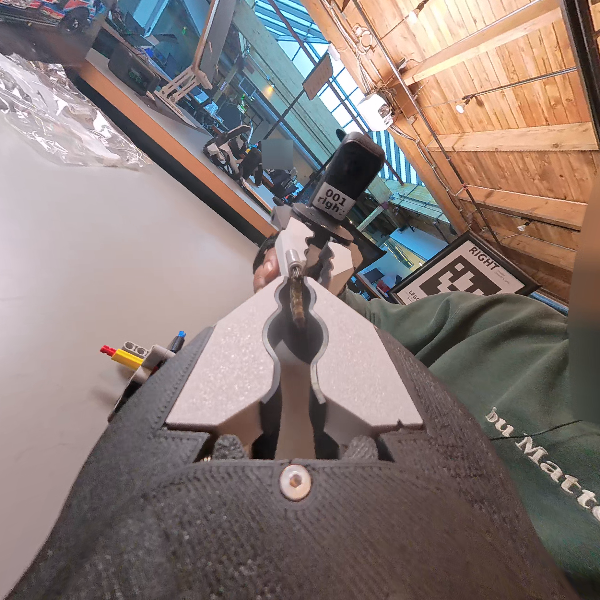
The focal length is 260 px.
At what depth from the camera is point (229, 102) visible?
15.113ft

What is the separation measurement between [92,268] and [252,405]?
0.767 ft

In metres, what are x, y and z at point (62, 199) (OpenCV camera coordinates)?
(-0.236, -0.100, 0.259)

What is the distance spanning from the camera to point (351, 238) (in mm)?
279

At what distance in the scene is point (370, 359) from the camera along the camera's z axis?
0.271 feet

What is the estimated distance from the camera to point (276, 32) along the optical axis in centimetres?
471.4

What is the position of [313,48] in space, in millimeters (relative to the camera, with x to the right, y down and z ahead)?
(254, -4581, 4831)

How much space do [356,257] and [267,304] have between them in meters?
0.163

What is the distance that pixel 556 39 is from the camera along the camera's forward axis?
2435mm

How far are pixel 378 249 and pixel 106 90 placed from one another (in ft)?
3.210

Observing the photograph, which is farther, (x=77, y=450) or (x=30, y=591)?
(x=77, y=450)

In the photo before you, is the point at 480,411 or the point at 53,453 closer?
the point at 53,453

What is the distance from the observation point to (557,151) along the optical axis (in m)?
3.230

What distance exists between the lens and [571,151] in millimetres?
3074

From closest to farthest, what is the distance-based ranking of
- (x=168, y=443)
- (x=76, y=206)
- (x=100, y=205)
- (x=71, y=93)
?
(x=168, y=443), (x=76, y=206), (x=100, y=205), (x=71, y=93)

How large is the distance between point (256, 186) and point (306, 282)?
4.188ft

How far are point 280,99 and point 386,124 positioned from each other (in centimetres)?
214.0

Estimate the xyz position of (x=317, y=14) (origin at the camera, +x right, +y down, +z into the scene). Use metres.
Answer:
(0.278, -4.370, 4.072)

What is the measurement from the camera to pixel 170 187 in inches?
20.40

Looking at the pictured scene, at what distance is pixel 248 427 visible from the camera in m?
0.068

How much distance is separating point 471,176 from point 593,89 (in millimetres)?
3074

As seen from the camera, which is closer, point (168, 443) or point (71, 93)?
point (168, 443)

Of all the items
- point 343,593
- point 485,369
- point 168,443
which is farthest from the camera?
point 485,369
